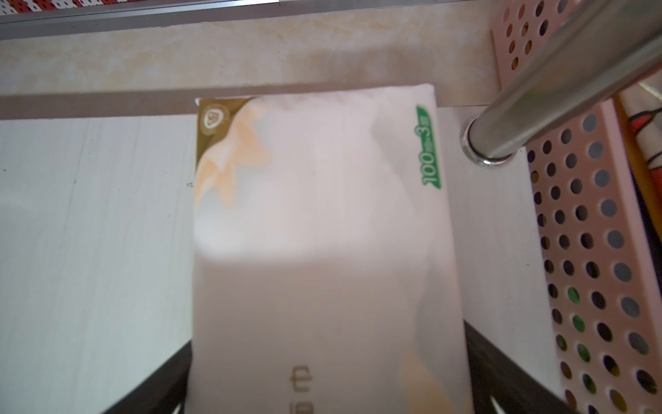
Prompt: What is the depth value of the point at (481, 368)? Roughly is fine. Spell it out.
Response: three inches

Prompt: What distance separates the point at (414, 28) from the camera? Roughly is fine. Spell it out.
Response: nine inches

Prompt: What's the camera depth reading for the point at (472, 158)? Roughly is fine. Spell it out.
Response: five inches

Prompt: Give me the depth of the point at (94, 401). Roughly is fine. Spell it out.
Response: five inches

Prompt: If I'm looking through this camera, how far away is the point at (154, 245)? Roughly is fine. Spell it out.
Response: five inches

